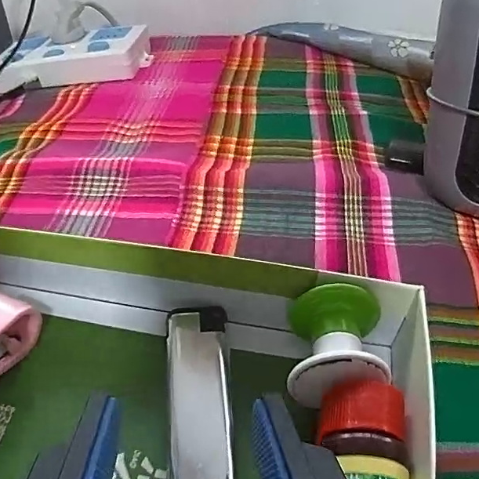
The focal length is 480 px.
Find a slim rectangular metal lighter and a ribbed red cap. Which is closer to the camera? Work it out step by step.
Slim rectangular metal lighter: pixel (201, 411), depth ~ 14.9 cm
Ribbed red cap: pixel (361, 406), depth ~ 12.7 cm
Compare the depths: 12.7 < 14.9
Answer: ribbed red cap
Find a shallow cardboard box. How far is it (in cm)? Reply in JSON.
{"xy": [415, 355], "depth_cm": 13.7}
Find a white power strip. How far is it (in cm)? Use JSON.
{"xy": [27, 62], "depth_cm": 36.0}
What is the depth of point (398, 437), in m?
0.12
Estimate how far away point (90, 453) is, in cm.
9.2
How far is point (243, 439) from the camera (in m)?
0.15
